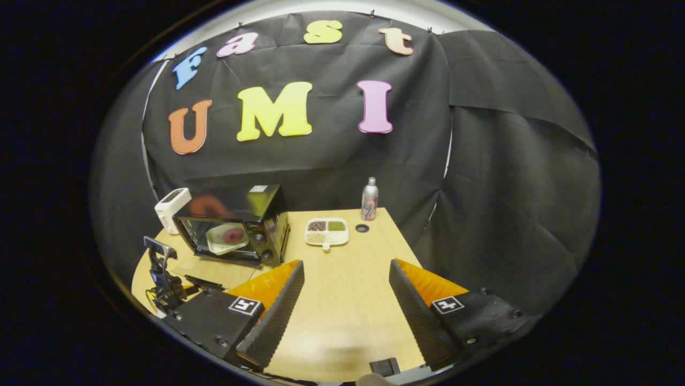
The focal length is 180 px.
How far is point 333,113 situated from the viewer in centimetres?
67.2

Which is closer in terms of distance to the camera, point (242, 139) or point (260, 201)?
point (260, 201)

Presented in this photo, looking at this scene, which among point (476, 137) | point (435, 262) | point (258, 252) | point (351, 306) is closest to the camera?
point (351, 306)

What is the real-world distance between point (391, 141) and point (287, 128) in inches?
19.09

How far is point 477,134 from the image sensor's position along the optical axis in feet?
1.840

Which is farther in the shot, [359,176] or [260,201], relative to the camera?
[359,176]

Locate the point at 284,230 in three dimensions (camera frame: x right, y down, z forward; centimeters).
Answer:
(-20.1, 12.8, 55.1)

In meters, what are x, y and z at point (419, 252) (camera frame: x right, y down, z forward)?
(0.535, 0.441, 1.072)

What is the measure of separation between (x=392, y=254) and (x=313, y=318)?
1.091 ft

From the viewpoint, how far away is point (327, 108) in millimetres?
657

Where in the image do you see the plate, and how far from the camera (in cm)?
(227,237), 45.6 cm

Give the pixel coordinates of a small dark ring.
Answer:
[362,228]

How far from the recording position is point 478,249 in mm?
596

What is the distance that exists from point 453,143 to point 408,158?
28.6cm

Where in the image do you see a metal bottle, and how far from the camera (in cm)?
(369, 199), 66.1 cm

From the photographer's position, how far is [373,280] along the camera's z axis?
41.7 centimetres

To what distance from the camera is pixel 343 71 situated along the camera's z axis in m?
0.584

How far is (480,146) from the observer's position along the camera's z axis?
0.564 metres

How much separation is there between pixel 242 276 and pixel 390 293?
422 mm

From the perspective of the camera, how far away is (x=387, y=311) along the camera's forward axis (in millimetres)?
316
